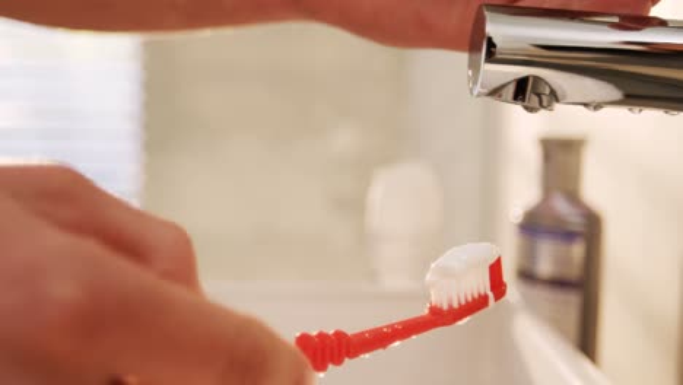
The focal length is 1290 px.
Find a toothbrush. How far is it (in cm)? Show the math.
Location: (445, 306)
Endpoints: (311, 363), (501, 266)
Apparent span = sqrt((501 - 311)^2 + (363 - 266)^2) = 213 px
Real span: about 8.2 cm
Distance = focal length * real span / apparent span = 1290 * 8.2 / 213 = 49.7 cm
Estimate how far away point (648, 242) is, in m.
0.598
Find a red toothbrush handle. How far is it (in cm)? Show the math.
Location: (394, 331)
Endpoints: (308, 358), (507, 288)
Apparent span = sqrt((507 - 308)^2 + (358 - 288)^2) = 211 px
Real span: about 7.5 cm
Distance = focal length * real span / apparent span = 1290 * 7.5 / 211 = 45.9 cm
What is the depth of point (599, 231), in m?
0.635
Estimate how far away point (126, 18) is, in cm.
61.8
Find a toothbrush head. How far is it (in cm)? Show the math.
Location: (466, 277)
Endpoints: (431, 293), (501, 263)
Apparent span = sqrt((501 - 431)^2 + (293 - 263)^2) = 76 px
Real span: about 2.9 cm
Distance = focal length * real span / apparent span = 1290 * 2.9 / 76 = 49.2 cm
